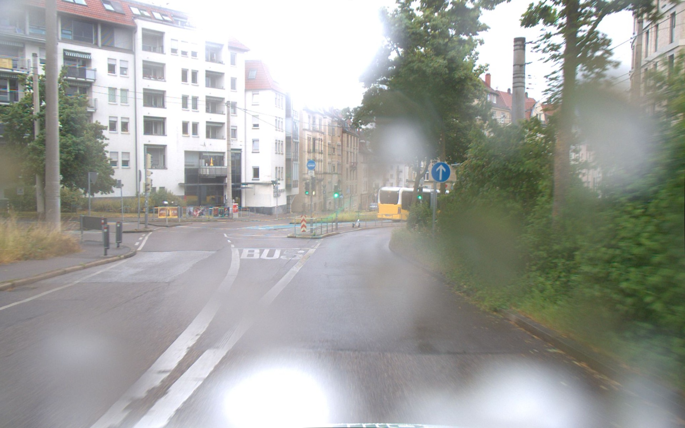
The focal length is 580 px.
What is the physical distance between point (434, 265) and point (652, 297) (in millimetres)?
9862

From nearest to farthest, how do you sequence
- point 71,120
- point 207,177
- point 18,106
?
point 71,120, point 18,106, point 207,177

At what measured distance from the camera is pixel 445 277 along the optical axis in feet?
43.4

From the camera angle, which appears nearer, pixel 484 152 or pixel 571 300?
pixel 571 300

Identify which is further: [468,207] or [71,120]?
[71,120]

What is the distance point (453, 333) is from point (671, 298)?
2683 mm

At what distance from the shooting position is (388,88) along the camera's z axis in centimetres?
1826

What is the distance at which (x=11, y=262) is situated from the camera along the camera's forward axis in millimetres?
15148

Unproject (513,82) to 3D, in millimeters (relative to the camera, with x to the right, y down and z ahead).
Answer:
(5541, -4085, 19340)

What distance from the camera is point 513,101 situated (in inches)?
757

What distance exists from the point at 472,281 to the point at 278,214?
6323 cm

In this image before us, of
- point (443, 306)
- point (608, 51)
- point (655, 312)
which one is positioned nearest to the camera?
point (655, 312)

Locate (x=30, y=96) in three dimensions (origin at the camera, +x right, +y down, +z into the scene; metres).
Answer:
(-24.83, -8.50, 45.06)

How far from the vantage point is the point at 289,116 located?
75.9 metres

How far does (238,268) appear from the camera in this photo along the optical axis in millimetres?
15631

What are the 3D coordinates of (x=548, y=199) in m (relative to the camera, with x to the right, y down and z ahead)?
(3.56, -0.18, 10.24)

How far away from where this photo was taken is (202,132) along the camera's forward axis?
6541cm

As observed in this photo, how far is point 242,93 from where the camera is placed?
70.1m

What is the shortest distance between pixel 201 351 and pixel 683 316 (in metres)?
4.85

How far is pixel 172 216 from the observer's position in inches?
1864

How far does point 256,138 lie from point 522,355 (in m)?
66.7

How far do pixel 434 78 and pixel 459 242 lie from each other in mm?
5041

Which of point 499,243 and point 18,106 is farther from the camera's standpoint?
point 18,106
